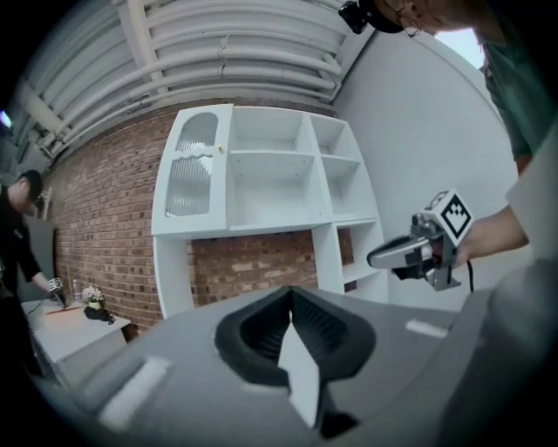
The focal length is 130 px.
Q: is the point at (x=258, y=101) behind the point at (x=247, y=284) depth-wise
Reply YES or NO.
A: YES
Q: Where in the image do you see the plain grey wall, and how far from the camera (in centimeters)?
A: (x=393, y=130), 69.7 centimetres
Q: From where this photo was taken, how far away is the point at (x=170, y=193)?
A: 42.4 centimetres
